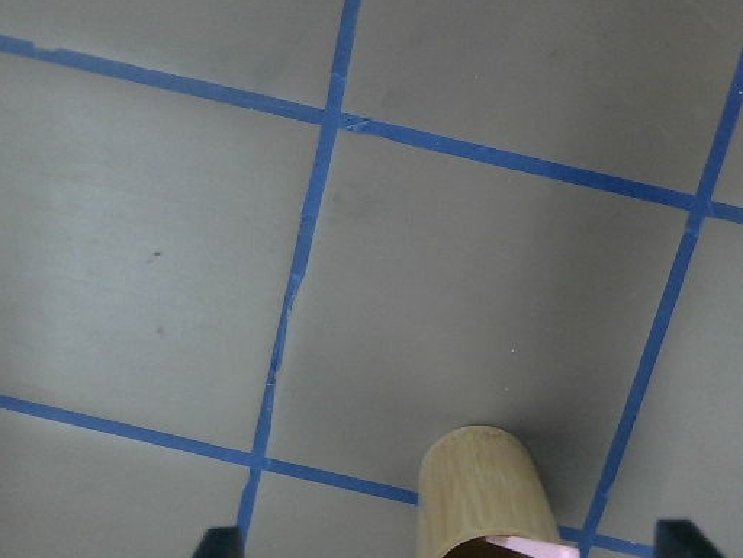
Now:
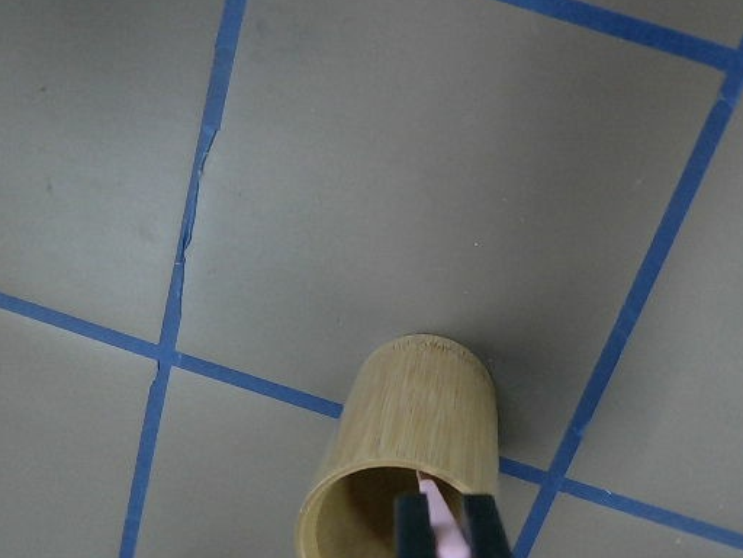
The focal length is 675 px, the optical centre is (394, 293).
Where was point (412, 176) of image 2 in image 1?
[459, 302]
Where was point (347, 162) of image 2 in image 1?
[407, 294]
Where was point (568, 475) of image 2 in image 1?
[598, 532]
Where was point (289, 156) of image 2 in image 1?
[361, 293]
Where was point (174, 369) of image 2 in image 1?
[265, 473]
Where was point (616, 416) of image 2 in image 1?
[633, 478]
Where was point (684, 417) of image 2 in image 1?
[686, 474]
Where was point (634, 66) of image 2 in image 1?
[622, 211]
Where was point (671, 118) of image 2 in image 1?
[652, 247]
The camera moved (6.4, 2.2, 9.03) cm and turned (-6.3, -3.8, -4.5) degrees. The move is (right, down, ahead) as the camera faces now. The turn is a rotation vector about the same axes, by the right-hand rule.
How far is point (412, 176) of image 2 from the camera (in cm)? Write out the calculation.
Match in image 1: (459, 302)
Lens distortion: small
Without the rotation = (459, 302) rotated by (6.3, 3.8, 4.5) degrees = (507, 234)
Disparity in x = 507 − 412 = 95 px
Pixels from centre = 507 − 394 = 113 px
Depth = (focal length × move right − pixels from centre × move ahead) ÷ disparity = (675 × 6.4 − 113 × 9.03) ÷ 95 = (4320 − 1020.39) ÷ 95 = 3299.61 ÷ 95 = 34.7 cm
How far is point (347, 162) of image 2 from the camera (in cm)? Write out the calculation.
Match in image 1: (407, 294)
Lens distortion: small
Without the rotation = (407, 294) rotated by (6.3, 3.8, 4.5) degrees = (455, 222)
Disparity in x = 455 − 347 = 108 px
Pixels from centre = 455 − 394 = 61 px
Depth = (focal length × move right − pixels from centre × move ahead) ÷ disparity = (675 × 6.4 − 61 × 9.03) ÷ 108 = (4320 − 550.83) ÷ 108 = 3769.17 ÷ 108 = 34.9 cm
